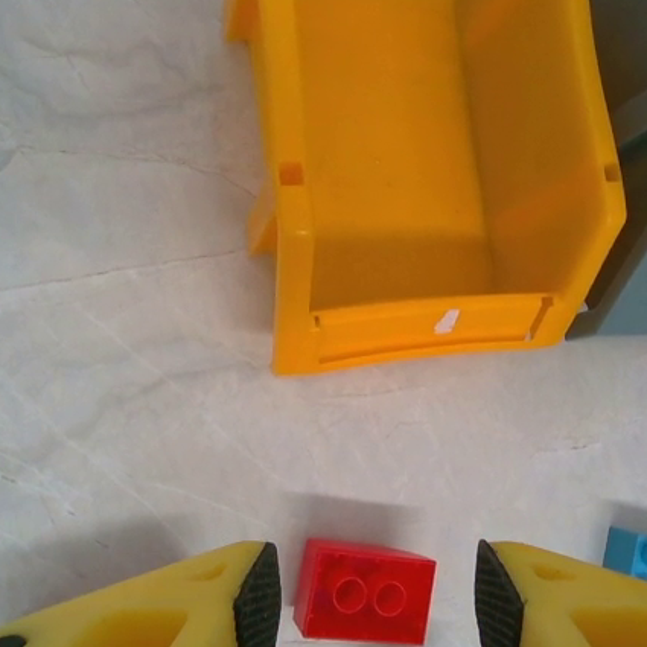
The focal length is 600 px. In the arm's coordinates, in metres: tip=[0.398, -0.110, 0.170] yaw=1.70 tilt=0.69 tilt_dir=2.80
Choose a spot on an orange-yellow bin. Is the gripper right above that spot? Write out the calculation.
Orange-yellow bin: pixel (437, 215)
Spot straight below the gripper: (241, 494)
Offset right in the image ≈ 0.082 m
Offset up in the image ≈ 0.119 m
Image right, in the arm's axes = (cos(yaw), sin(yaw)) = (cos(1.70), sin(1.70)) = (-0.129, 0.992)
Image up, in the arm's axes = (-sin(yaw), cos(yaw)) = (-0.992, -0.129)
Move = offset right × image right + offset up × image up = 0.082 × (-0.129, 0.992) + 0.119 × (-0.992, -0.129) = (-0.129, 0.066) m
Target = tip + move = (0.398, -0.110) + (-0.129, 0.066) = (0.269, -0.044) m
Distance to move = √((-0.129)² + 0.066²) = 0.145 m
Lined up (within 0.02 m)? 0.145 ≥ 0.02, so no
